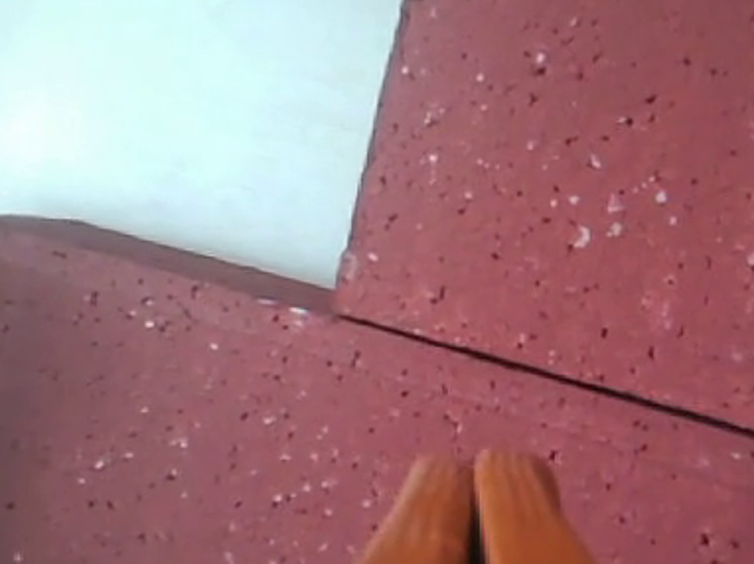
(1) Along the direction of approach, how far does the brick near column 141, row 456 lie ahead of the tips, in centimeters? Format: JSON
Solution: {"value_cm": 8.9}
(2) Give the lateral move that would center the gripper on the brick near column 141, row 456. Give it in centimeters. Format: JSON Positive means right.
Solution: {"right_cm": -7.5}
